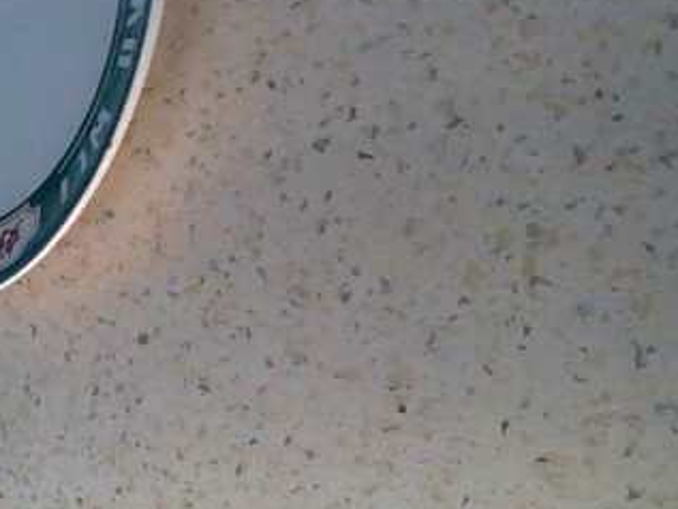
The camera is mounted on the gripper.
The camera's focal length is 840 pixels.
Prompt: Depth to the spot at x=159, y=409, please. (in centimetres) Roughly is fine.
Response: 21 centimetres

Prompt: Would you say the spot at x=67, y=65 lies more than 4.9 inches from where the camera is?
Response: yes

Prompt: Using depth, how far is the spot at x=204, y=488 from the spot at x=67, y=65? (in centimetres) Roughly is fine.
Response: 12 centimetres

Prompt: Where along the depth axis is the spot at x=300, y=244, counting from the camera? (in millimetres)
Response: 191 millimetres

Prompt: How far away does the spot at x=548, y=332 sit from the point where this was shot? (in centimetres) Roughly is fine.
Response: 16 centimetres

